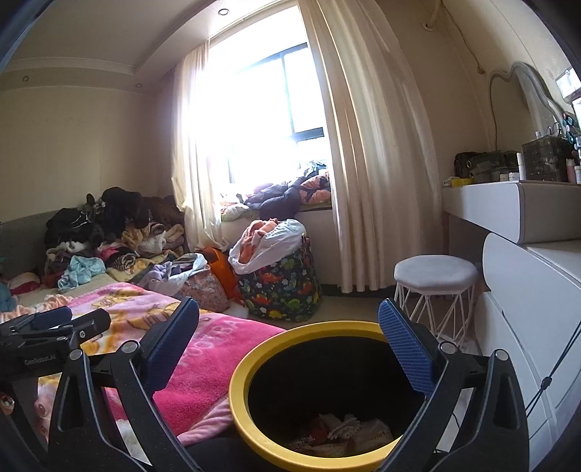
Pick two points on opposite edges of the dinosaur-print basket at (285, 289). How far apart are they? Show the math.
Physical span ≈ 50.8 cm
Edges: (249, 311), (315, 272)
Apparent span = √((315 - 249)² + (311 - 272)²) = 77 px
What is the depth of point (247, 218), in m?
1.85
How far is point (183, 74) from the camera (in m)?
1.71
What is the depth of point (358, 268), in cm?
132.4
